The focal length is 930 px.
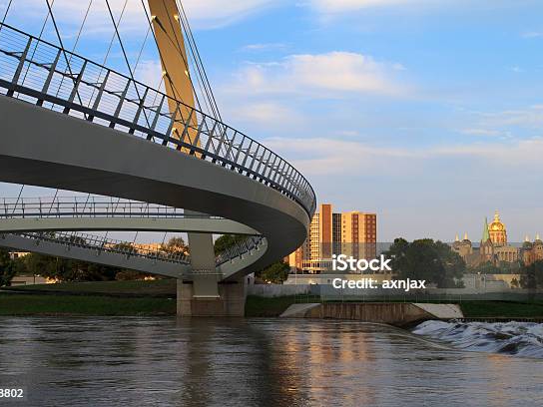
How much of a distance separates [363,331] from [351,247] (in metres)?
31.3

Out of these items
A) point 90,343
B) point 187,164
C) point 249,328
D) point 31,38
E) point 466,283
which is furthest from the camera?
point 466,283

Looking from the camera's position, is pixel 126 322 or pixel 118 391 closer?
pixel 118 391

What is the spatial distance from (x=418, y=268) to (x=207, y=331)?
109 feet

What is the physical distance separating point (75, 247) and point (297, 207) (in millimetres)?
30027

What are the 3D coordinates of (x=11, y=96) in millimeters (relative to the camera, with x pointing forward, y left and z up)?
(20588, 5768, 2380)

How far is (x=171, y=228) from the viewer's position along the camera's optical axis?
6233 centimetres

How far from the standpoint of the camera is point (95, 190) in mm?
27842

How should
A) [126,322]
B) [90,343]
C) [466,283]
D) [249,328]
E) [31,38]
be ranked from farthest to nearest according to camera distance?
1. [466,283]
2. [126,322]
3. [249,328]
4. [90,343]
5. [31,38]

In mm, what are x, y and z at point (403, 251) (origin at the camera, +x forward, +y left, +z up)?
(78886, -11210, -4104)

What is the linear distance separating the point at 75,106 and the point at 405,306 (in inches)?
1910

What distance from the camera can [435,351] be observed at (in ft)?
109

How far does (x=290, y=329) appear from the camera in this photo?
1987 inches

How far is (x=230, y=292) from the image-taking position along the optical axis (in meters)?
77.7

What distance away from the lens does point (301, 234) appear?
5433 cm

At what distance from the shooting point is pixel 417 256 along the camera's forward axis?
7883 centimetres

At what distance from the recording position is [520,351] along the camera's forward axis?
3469 centimetres

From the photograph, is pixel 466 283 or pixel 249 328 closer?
pixel 249 328

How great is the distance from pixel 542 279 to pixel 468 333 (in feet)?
106

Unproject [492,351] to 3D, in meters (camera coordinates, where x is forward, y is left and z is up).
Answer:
(35.40, -8.40, -5.63)

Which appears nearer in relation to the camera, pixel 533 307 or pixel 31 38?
pixel 31 38

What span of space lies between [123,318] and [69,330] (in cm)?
2242

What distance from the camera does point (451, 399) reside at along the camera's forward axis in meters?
17.8
